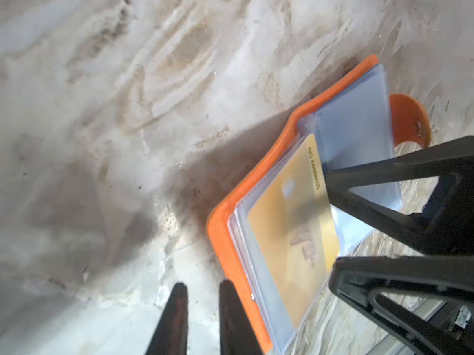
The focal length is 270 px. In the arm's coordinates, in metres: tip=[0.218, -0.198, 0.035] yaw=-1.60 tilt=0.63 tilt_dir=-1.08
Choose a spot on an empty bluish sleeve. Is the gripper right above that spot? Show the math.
Empty bluish sleeve: at (354, 123)
Going straight down, the gripper lands at: (164, 260)
Gap right in the picture ≈ 0.119 m
Gap up in the picture ≈ 0.049 m
Picture right, in the arm's axes = (cos(yaw), sin(yaw)) = (cos(-1.60), sin(-1.60)) = (-0.029, -1.000)
Picture up, in the arm's axes = (-sin(yaw), cos(yaw)) = (1.000, -0.029)
Move = gap right · picture right + gap up · picture up = 0.119 · (-0.029, -1.000) + 0.049 · (1.000, -0.029) = (0.046, -0.120) m
Goal = tip + move = (0.218, -0.198) + (0.046, -0.120) = (0.264, -0.318) m
Length of the move = √(0.046² + (-0.120)²) = 0.129 m
Lined up (within 0.02 m)? 0.129 ≥ 0.02, so no
